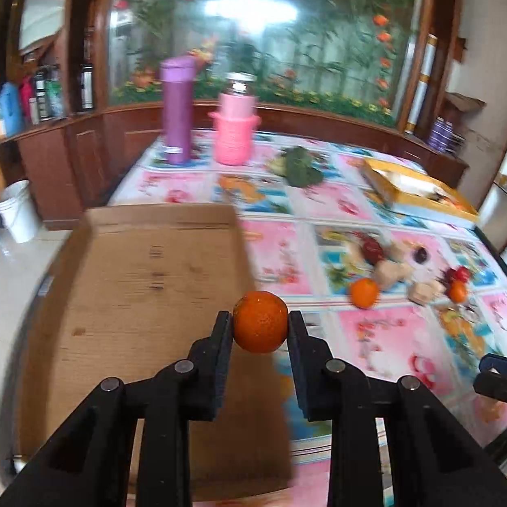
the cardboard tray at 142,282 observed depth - 0.248 metres
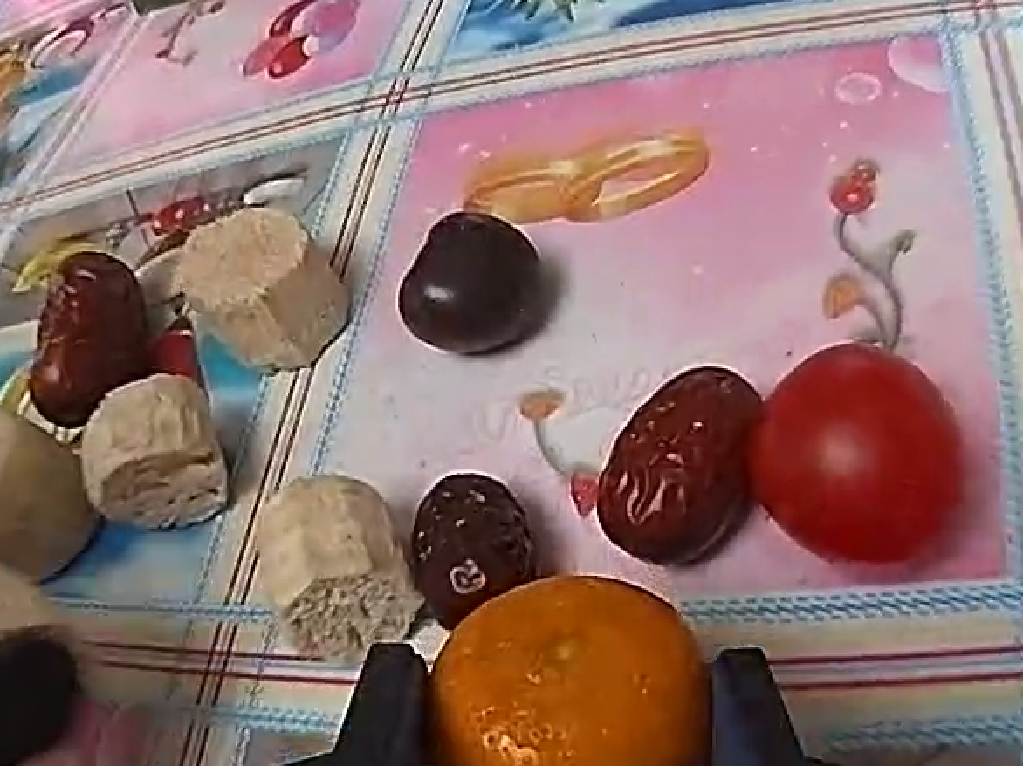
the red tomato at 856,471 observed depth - 0.138 metres
